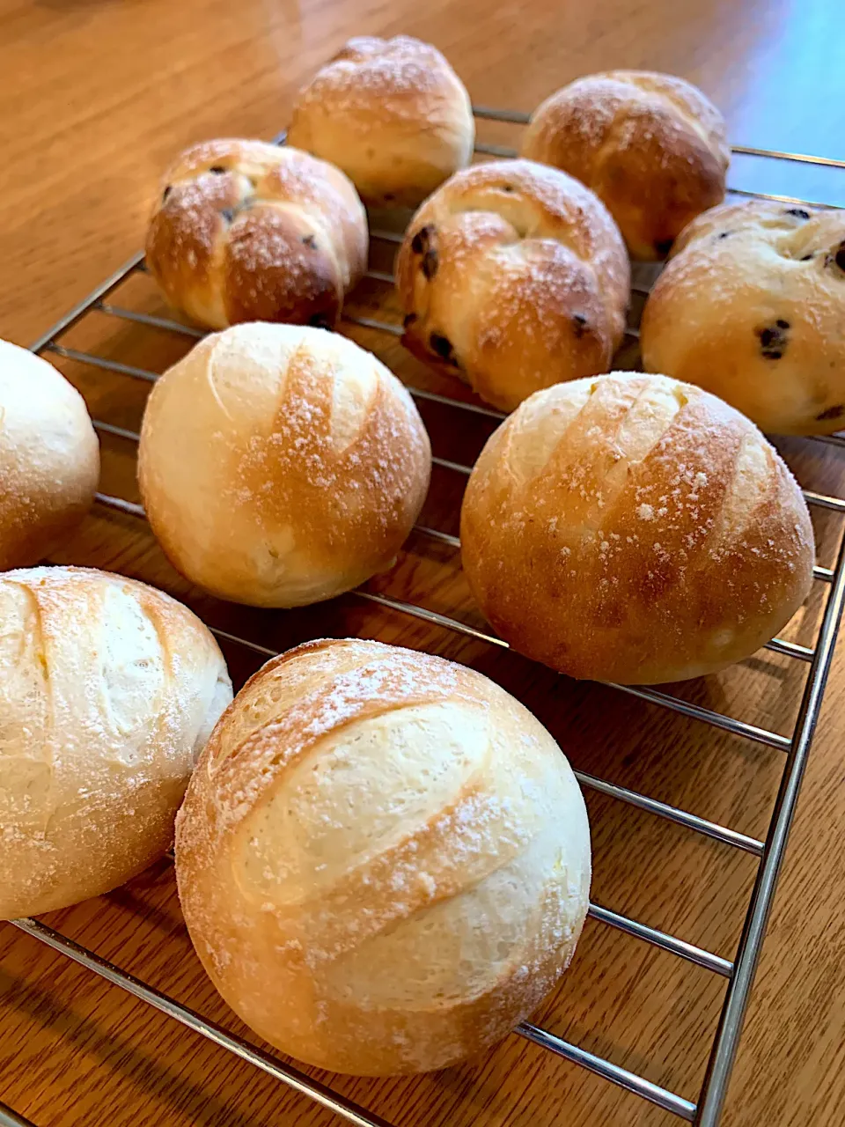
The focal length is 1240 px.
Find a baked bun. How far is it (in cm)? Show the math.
Position in the image: (382, 859)
Endpoints: (318, 643), (443, 1065)
Apparent span = sqrt((443 - 318)^2 + (1065 - 643)^2) = 440 px
Real span ≈ 7.6 cm
Distance = focal length * real span / apparent span = 1240 * 7.6 / 440 = 21.4 cm
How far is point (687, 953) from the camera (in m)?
0.236
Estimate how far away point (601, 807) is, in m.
0.267
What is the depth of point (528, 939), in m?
0.213
